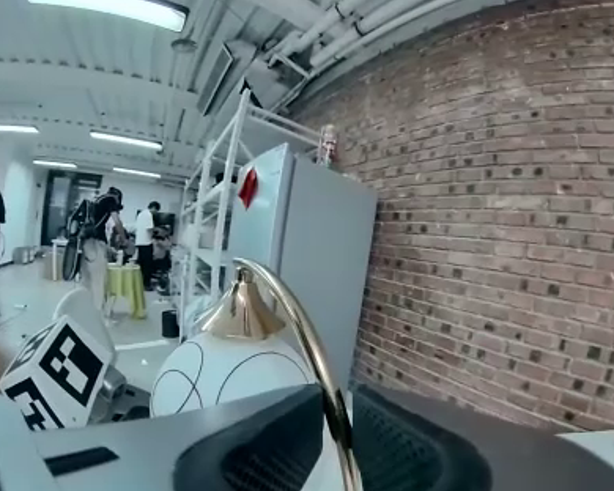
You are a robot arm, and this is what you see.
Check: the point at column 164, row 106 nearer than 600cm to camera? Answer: yes
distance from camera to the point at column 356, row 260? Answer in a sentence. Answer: The point at column 356, row 260 appears at a camera distance of 111cm.
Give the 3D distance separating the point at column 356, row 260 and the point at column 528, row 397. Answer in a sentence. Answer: The real-world distance between the point at column 356, row 260 and the point at column 528, row 397 is approximately 92cm.
